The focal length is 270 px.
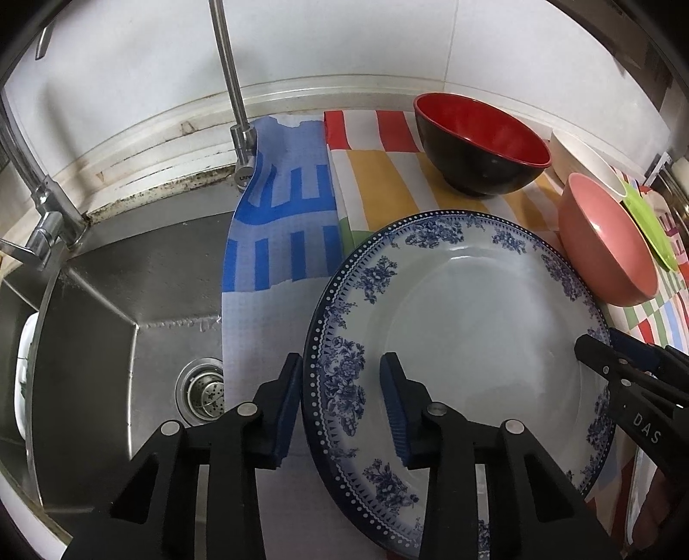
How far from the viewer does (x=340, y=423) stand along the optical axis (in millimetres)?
100

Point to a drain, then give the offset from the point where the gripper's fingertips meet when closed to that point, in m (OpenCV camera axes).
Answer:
(203, 388), offset (-0.196, 0.100, 0.191)

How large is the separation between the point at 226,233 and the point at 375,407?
0.659ft

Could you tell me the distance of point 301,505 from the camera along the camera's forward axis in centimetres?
9.8

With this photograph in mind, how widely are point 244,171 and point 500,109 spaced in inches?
12.48

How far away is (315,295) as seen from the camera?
150mm

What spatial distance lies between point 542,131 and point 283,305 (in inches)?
16.04

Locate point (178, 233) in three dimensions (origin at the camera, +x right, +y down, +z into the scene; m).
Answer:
(-0.155, -0.057, 0.213)

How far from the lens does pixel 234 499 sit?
0.151 feet

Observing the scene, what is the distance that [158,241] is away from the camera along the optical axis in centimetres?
21.5

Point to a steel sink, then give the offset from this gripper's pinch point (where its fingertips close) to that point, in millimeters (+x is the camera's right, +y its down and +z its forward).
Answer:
(129, 310), offset (-325, -8, 181)

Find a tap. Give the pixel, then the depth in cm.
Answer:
[233,95], 14.3 cm

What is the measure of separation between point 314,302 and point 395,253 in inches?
2.07

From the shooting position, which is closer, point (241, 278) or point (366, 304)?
point (366, 304)

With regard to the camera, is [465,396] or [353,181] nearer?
[465,396]

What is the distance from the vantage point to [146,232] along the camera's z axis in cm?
20.2

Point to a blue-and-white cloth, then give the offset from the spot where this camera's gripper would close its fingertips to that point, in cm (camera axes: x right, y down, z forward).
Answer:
(284, 241), offset (-3.7, -6.9, 4.1)

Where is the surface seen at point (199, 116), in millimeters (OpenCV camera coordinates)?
(-155, -192, 210)

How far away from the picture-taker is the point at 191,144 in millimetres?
229

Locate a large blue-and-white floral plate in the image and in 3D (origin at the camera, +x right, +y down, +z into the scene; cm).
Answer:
(474, 328), at (7.4, 1.9, 13.3)

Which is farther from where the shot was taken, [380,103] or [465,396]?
[380,103]

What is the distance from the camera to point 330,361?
0.368 ft
